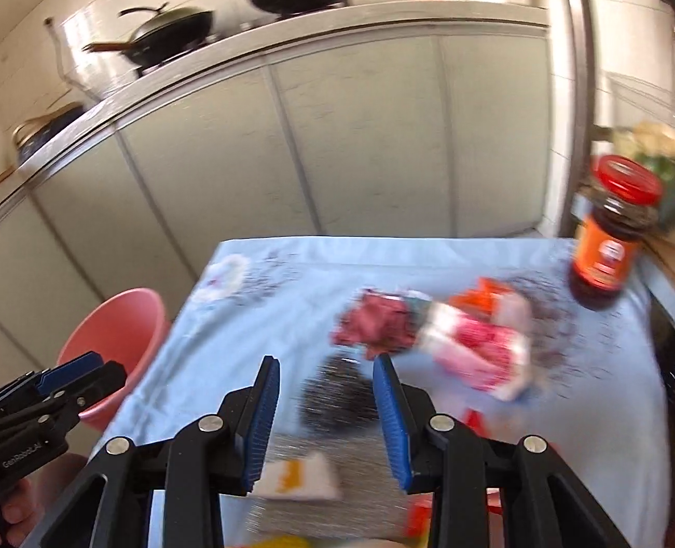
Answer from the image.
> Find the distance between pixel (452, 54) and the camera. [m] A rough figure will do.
about 0.60 m
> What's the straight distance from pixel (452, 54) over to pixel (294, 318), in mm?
about 713 mm
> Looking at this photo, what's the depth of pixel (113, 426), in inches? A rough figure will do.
about 9 in
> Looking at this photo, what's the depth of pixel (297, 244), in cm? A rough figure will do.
about 39 cm
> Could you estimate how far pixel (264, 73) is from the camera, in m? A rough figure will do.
about 0.58 m
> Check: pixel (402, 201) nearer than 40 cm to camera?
no
